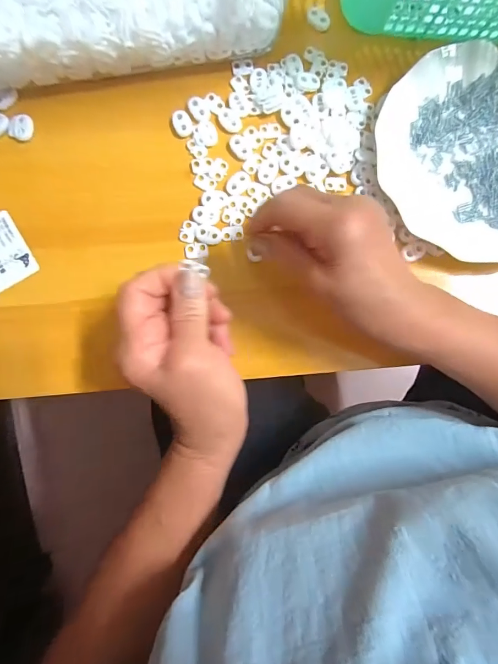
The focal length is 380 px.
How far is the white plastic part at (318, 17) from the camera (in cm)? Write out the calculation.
Opposite edges: (318, 6), (318, 31)
True size: about 2.3 cm
Size in pixels = 31 - 6 = 25 px
Depth = focal length * true size / size in pixels = 380 * 2.3 / 25 = 35.0 cm
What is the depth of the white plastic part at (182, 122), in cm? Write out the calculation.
Opposite edges: (182, 109), (182, 138)
True size: about 2.4 cm
Size in pixels = 138 - 109 = 29 px
Depth = focal length * true size / size in pixels = 380 * 2.4 / 29 = 31.4 cm
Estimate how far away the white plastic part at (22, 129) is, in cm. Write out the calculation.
Opposite edges: (21, 114), (21, 142)
True size: about 2.4 cm
Size in pixels = 142 - 114 = 28 px
Depth = focal length * true size / size in pixels = 380 * 2.4 / 28 = 32.6 cm
